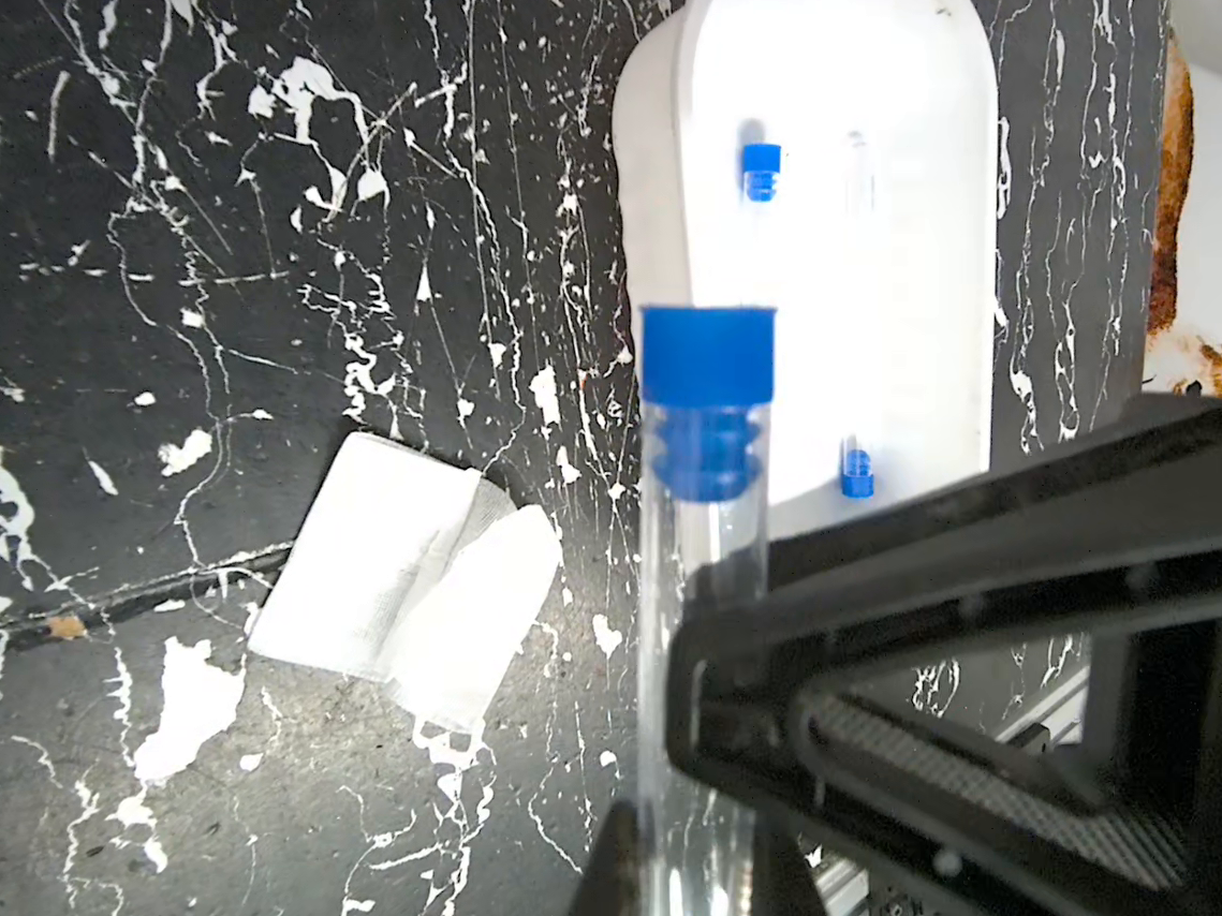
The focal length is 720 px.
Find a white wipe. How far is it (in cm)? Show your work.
Pixel: (414, 578)
Edge pixels: (301, 530), (524, 638)
Size in the image = √((524 − 301)² + (638 − 530)²) = 248 px
True size ≈ 8.2 cm
Depth = focal length × true size ÷ size in the image = 720 × 8.2 ÷ 248 = 23.8 cm
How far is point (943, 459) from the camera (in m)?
0.349
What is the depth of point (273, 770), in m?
0.234
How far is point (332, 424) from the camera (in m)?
0.229
